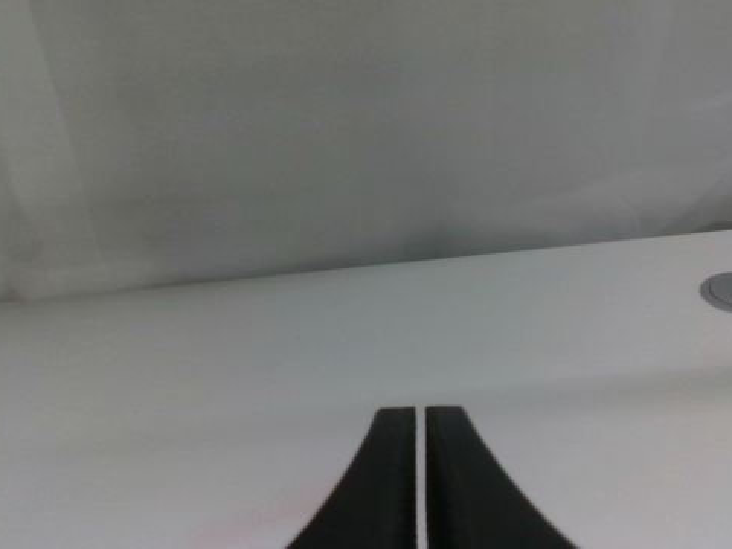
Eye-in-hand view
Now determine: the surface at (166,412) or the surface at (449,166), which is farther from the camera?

The surface at (449,166).

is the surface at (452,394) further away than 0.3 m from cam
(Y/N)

Y.

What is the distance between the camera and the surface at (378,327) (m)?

Approx. 0.501 m.

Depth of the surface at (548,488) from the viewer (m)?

Approx. 0.342 m.

